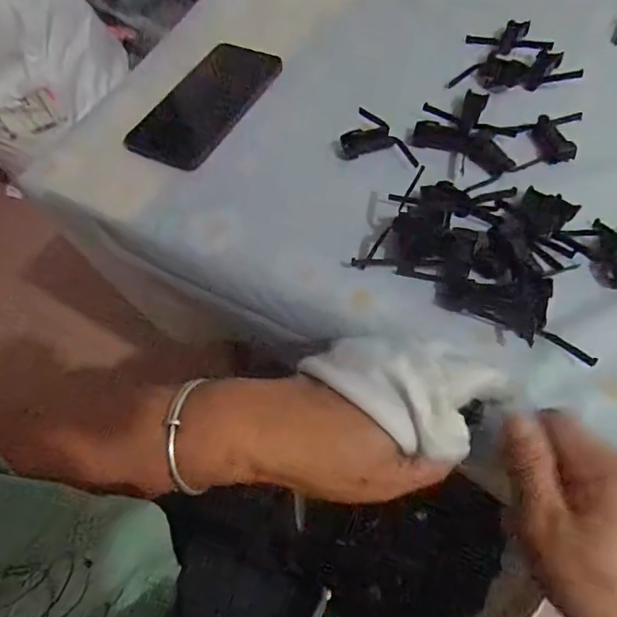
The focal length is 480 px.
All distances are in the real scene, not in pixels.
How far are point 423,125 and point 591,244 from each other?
173 millimetres

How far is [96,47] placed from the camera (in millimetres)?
971

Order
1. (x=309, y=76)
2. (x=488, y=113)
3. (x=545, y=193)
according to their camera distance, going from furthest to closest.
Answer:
(x=309, y=76)
(x=488, y=113)
(x=545, y=193)

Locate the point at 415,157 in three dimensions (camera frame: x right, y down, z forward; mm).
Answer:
(93, -130, 415)

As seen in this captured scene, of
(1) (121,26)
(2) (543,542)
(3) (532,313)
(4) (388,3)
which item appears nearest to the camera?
(2) (543,542)

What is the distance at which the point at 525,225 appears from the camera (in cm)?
37.1

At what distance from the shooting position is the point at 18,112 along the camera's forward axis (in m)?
0.905

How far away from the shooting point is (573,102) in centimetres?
44.0

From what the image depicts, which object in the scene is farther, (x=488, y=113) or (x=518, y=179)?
(x=488, y=113)

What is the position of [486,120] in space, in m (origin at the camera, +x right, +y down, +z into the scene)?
(0.160, -0.170, 0.434)

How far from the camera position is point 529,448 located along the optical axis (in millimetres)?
244

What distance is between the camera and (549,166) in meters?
0.405

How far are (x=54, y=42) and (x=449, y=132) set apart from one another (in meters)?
0.818

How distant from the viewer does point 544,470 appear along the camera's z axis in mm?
240

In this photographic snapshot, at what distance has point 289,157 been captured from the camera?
1.387 feet

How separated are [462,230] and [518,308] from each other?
2.89 inches

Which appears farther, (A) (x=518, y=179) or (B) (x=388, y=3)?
(B) (x=388, y=3)

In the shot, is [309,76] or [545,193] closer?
[545,193]

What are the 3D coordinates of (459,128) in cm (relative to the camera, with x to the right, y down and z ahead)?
(13.5, -16.1, 42.9)

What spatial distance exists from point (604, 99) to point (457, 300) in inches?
10.27

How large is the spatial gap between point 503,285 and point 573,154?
0.154m

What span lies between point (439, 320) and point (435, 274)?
3.8cm

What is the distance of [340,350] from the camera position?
0.271 m
